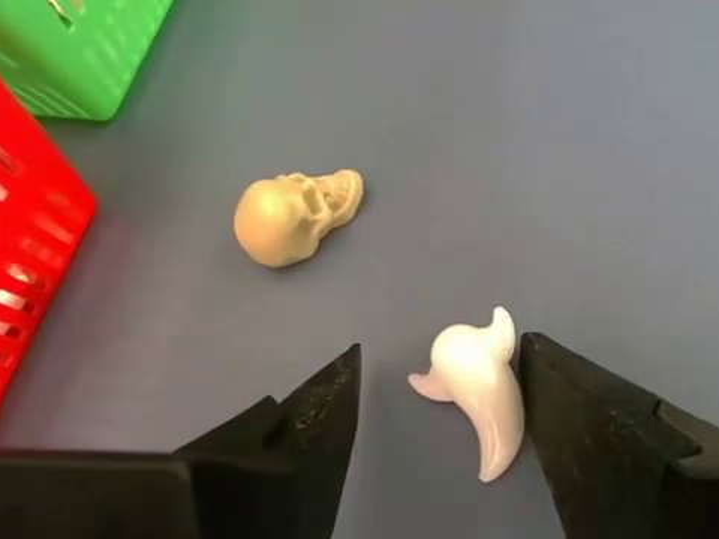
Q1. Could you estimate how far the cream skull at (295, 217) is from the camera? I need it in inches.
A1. 4.7 in

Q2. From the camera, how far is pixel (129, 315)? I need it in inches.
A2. 5.6 in

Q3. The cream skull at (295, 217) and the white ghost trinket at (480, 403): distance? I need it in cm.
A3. 6.1 cm

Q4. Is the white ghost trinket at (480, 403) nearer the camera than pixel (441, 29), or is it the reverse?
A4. the white ghost trinket at (480, 403)

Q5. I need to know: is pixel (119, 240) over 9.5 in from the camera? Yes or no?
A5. no

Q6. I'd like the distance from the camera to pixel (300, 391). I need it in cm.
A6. 7.7 cm

